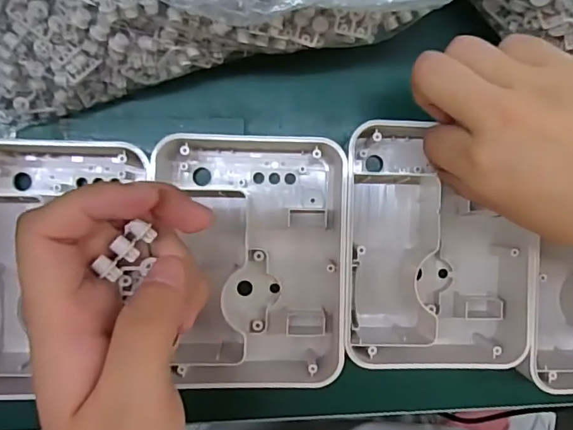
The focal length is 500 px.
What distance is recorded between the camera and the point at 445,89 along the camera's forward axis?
0.706 feet

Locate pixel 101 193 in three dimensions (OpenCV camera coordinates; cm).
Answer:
(-5.9, -0.7, 16.5)

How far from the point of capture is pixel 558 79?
206mm

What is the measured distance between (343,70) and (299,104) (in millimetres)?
32

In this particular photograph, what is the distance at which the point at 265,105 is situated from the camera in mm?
297

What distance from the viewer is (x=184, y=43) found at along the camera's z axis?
0.821ft

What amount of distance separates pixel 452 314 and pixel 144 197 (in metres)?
0.20

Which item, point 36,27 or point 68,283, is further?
point 36,27

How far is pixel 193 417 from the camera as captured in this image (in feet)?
0.97

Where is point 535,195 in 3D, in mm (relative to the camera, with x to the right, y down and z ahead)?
(103, -8, 203)

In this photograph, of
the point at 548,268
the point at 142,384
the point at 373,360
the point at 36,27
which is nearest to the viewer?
the point at 142,384

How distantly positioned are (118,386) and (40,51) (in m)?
0.17

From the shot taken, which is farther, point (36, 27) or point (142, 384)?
point (36, 27)

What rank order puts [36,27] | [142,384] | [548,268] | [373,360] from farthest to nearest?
1. [548,268]
2. [373,360]
3. [36,27]
4. [142,384]

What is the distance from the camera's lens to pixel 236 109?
296 millimetres

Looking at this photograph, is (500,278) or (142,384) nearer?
(142,384)

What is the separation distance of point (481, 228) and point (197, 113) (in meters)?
0.18

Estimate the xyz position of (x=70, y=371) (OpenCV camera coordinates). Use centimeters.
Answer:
(-6.5, 4.7, 15.8)

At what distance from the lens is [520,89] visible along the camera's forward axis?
20.5cm

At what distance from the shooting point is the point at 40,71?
0.841ft

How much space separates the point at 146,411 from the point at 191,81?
197 mm

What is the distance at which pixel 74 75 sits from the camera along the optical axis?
256mm

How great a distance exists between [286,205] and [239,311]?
0.217 feet
